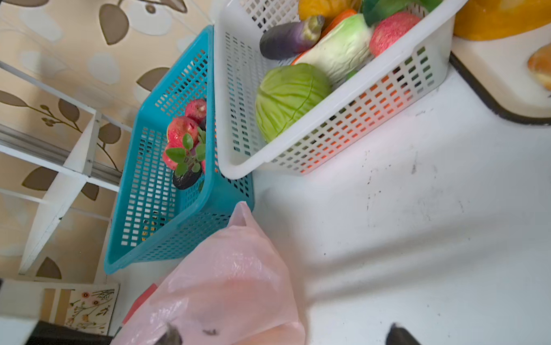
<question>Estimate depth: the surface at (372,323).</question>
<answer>23.1 centimetres</answer>
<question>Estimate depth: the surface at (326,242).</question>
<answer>29.2 centimetres</answer>
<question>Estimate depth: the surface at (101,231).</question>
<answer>80.4 centimetres</answer>
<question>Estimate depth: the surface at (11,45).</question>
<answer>57.9 centimetres</answer>
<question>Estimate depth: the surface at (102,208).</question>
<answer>82.4 centimetres</answer>
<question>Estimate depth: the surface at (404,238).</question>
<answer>24.1 centimetres</answer>
